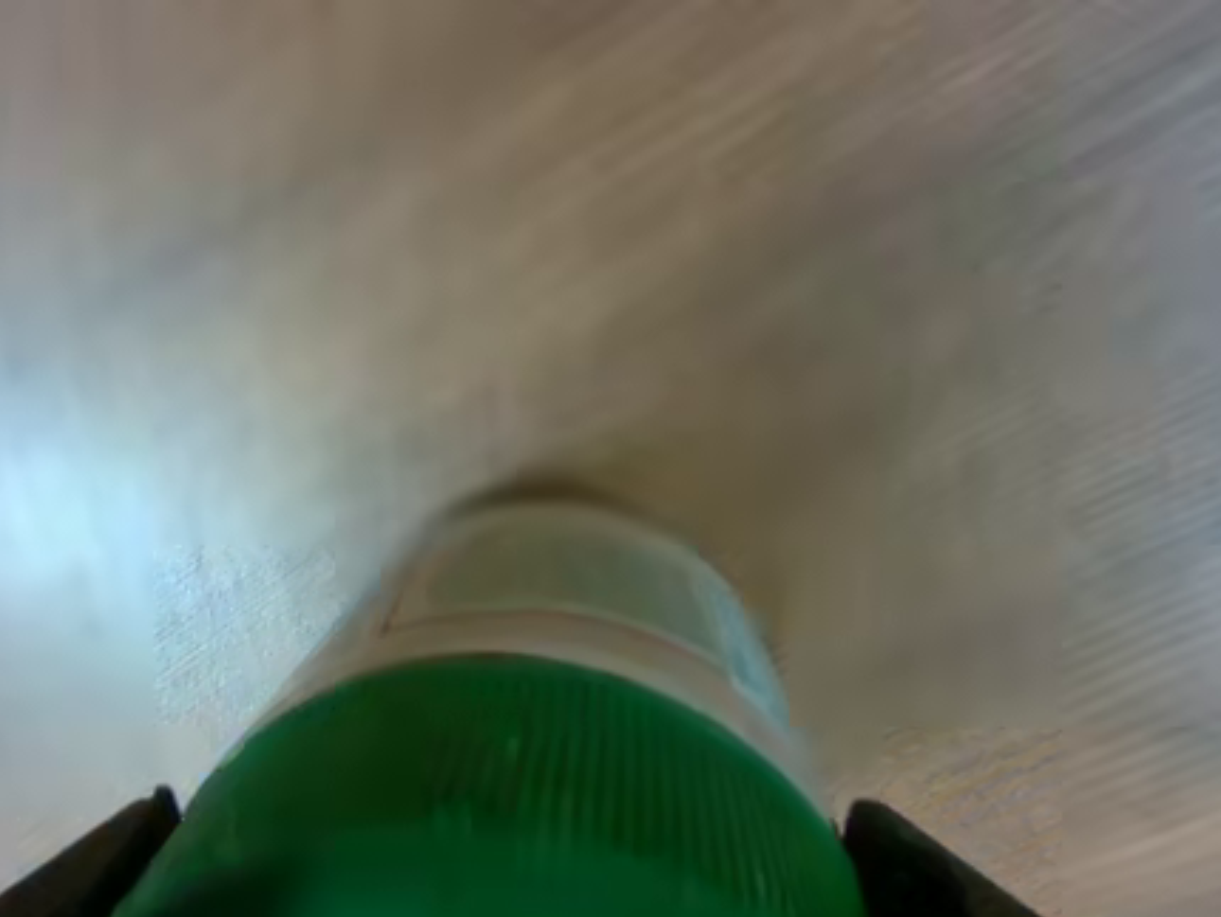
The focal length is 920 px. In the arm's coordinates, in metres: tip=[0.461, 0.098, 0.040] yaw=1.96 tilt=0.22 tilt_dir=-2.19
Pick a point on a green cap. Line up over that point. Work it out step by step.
Green cap: at (518, 827)
Spot straight below the gripper: (549, 650)
Offset right in the picture ≈ 0.004 m
Offset up in the picture ≈ 0.020 m, ignoring height (the point only appears below the landing spot because of the viewpoint)
Picture right, in the arm's axes = (cos(yaw), sin(yaw)) = (cos(1.96), sin(1.96)) = (-0.379, 0.925)
Picture up, in the arm's axes = (-sin(yaw), cos(yaw)) = (-0.925, -0.379)
Move = offset right × picture right + offset up × picture up = 0.004 × (-0.379, 0.925) + 0.020 × (-0.925, -0.379) = (-0.020, -0.004) m
Target = tip + move = (0.461, 0.098) + (-0.020, -0.004) = (0.441, 0.094) m
Distance to move = √((-0.020)² + (-0.004)²) = 0.02040 m
Lined up to begin with (within 0.02 m)? 0.02040 ≥ 0.02, so no
